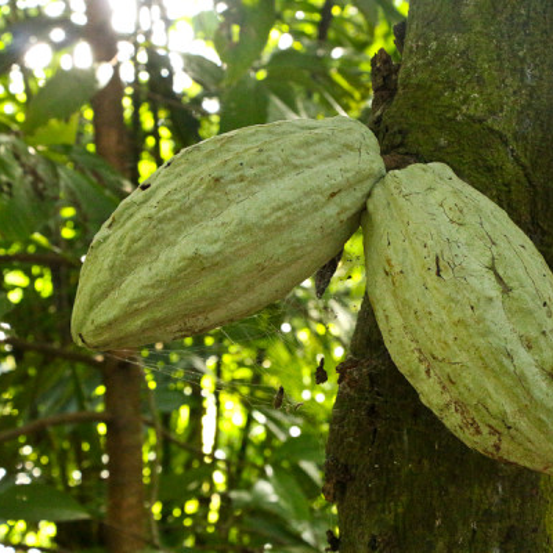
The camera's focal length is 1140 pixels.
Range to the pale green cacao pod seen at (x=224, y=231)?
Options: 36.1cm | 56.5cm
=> 56.5cm
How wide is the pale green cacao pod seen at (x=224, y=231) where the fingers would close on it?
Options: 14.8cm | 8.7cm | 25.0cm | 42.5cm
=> 8.7cm
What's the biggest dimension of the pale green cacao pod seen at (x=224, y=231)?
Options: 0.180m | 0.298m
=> 0.180m
